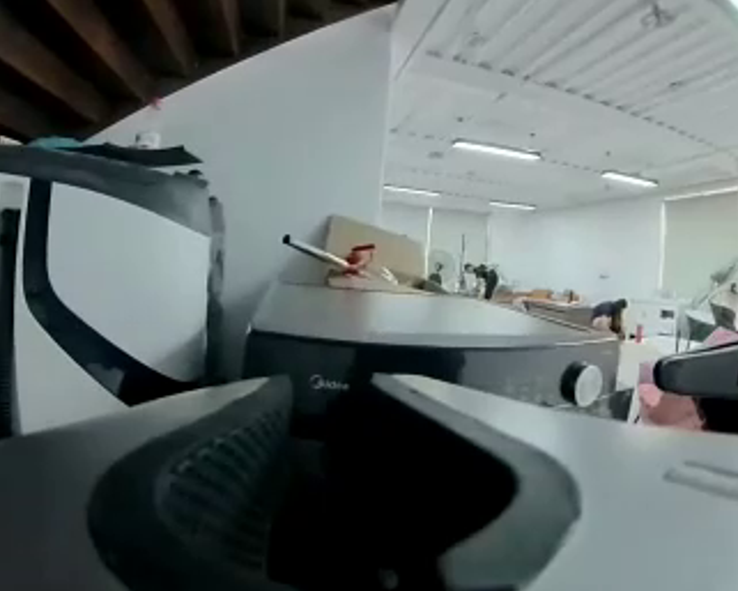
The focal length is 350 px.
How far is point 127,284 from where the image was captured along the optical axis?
1.607 ft

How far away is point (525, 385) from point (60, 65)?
1853mm

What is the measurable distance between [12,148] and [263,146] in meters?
1.451

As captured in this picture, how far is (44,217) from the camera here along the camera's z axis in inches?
15.66

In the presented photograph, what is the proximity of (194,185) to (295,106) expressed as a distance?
1.370 meters

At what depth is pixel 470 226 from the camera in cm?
574.3

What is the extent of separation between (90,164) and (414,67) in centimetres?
286.3

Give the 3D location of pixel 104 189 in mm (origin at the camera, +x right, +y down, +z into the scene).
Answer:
(-423, -152, 446)

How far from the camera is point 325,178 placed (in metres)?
1.853

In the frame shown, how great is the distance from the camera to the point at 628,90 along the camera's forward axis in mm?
2689

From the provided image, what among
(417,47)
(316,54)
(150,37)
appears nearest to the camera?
(150,37)

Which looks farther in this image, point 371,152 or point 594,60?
point 594,60

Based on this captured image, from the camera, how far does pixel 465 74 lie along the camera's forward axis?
2663mm

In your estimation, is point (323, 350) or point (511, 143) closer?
point (323, 350)

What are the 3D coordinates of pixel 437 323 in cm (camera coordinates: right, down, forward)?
(11.7, 4.8, 60.0)

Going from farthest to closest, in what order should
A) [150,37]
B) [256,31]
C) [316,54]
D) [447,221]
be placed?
1. [447,221]
2. [316,54]
3. [256,31]
4. [150,37]

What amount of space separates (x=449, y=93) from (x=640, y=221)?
14.091ft

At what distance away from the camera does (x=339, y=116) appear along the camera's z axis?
1.803m

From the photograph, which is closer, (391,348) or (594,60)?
(391,348)

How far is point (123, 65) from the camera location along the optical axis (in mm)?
1095

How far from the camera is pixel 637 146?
378.6 cm

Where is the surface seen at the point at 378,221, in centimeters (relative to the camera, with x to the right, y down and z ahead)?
(5.7, -42.9, 201.1)

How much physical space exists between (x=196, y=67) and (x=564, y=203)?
5988mm
